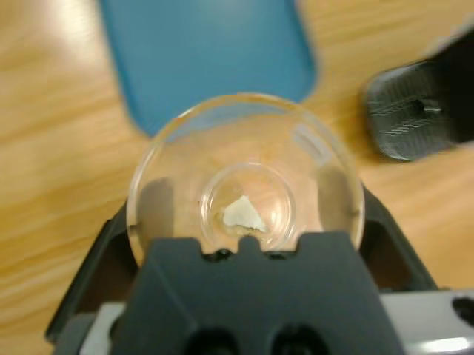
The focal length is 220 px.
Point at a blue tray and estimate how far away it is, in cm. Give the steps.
Location: (183, 52)
Edge pixels: (117, 69), (301, 26)
Apparent span = sqrt((301 - 117)**2 + (69 - 26)**2) = 189 px
True span ~ 17.0 cm
Depth = focal length * true span / apparent span = 220 * 17.0 / 189 = 19.8 cm
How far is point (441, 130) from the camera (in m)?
0.19
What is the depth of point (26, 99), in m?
0.18
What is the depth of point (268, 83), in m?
0.20
